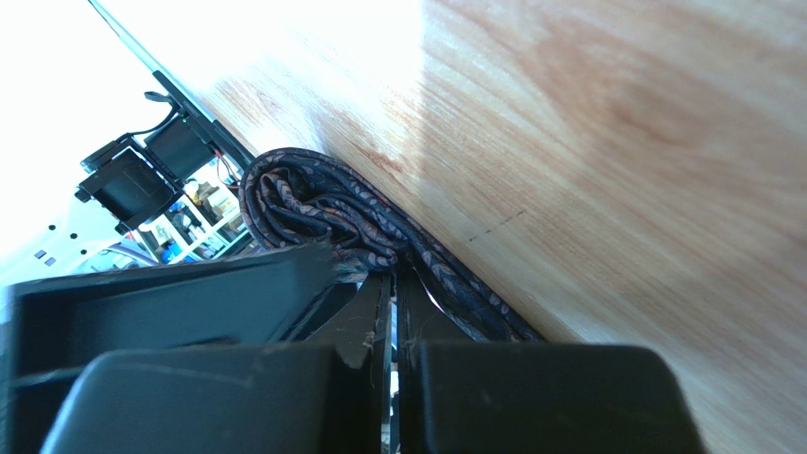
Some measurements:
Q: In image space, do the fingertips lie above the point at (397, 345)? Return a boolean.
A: True
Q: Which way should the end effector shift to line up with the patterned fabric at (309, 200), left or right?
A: Left
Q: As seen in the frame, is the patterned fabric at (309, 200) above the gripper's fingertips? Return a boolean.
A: True
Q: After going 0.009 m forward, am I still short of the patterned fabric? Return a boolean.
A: True
